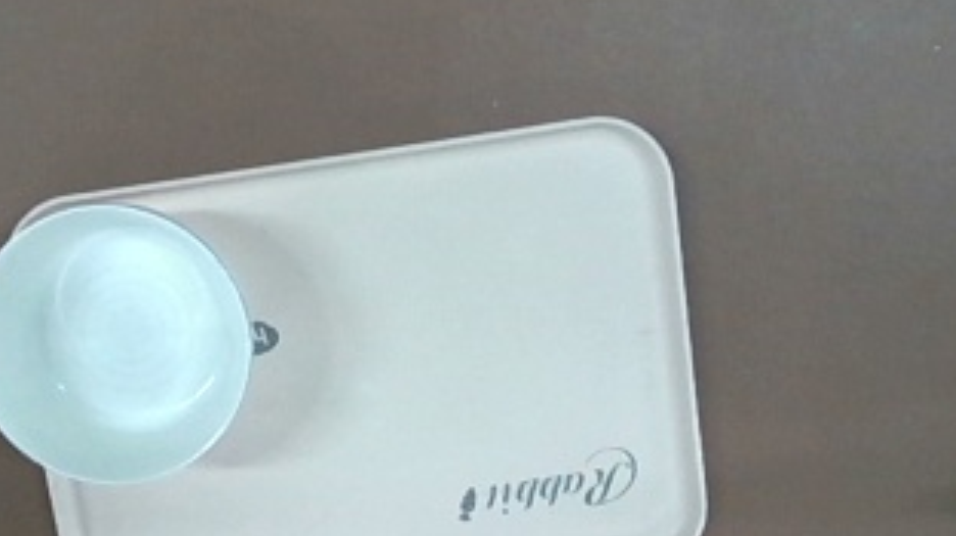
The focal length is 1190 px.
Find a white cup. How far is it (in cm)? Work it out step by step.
Location: (105, 320)
Edge pixels: (108, 206), (108, 482)
Apparent size = 482 − 206 = 276 px
Actual size ≈ 12.0 cm
Depth = focal length × actual size ÷ apparent size = 1190 × 12.0 ÷ 276 = 51.7 cm
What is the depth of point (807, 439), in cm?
56.8
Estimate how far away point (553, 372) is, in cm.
55.9
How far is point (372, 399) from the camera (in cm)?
56.1
